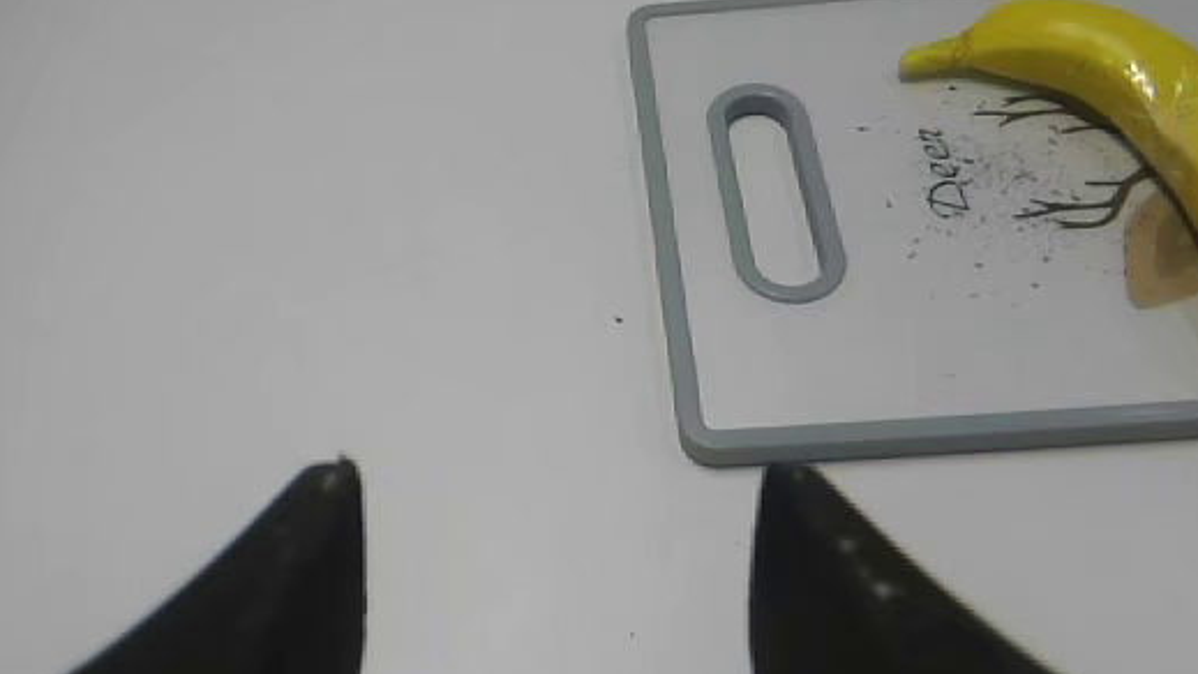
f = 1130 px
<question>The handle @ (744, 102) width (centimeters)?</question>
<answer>approx. 4.2 centimetres</answer>
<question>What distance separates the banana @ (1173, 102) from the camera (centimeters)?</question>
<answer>approx. 41.4 centimetres</answer>
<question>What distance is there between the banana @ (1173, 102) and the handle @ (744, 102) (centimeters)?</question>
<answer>approx. 15.5 centimetres</answer>
